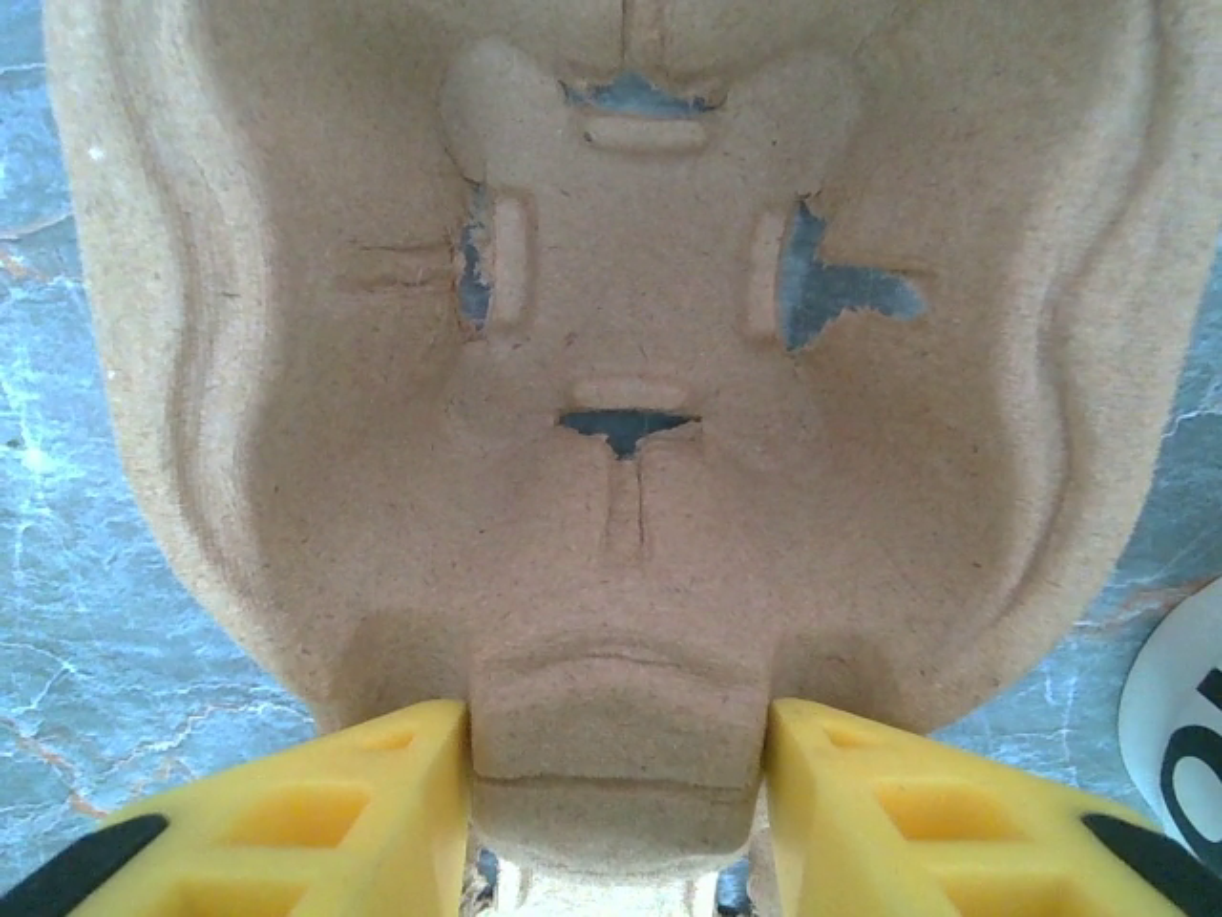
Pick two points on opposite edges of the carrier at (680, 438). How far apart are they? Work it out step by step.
Physical span: about 10.3 cm
Edge pixels: (119, 438), (1159, 438)
Span in pixels = 1159 - 119 = 1040 px
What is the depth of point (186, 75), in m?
0.068
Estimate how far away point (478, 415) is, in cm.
11.2
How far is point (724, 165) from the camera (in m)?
0.106
